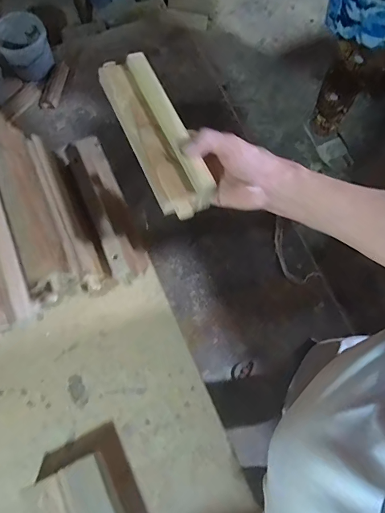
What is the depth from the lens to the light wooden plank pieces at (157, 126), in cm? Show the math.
Edges: (127, 55), (202, 209)
True span parallel to the image plane ≈ 20.3 cm
Span in the image = √((202 − 127)² + (209 − 55)²) = 171 px
Focal length ≈ 410 px
Distance = focal length × true span ÷ span in the image = 410 × 20.3 ÷ 171 = 48.7 cm
